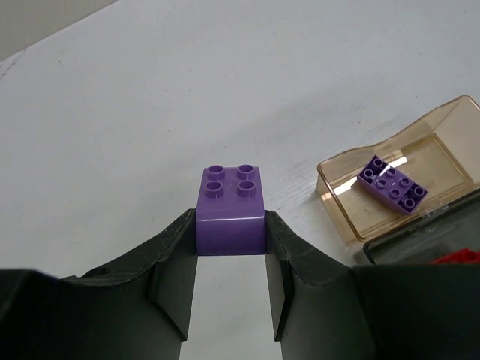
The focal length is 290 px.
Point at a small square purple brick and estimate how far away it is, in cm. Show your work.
Pixel: (231, 211)
Opposite edges: (196, 210), (264, 210)
Apparent size = 264 - 196 = 68 px
Physical size ≈ 3.1 cm
Distance = focal length * physical size / apparent size = 290 * 3.1 / 68 = 13.2 cm
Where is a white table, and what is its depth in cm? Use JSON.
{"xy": [151, 90], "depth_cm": 40.5}
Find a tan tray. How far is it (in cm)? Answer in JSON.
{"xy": [442, 154], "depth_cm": 32.0}
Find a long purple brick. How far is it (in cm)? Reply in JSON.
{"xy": [391, 184], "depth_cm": 29.7}
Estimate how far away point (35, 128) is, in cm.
41.5
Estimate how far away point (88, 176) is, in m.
0.377
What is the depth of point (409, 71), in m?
0.359
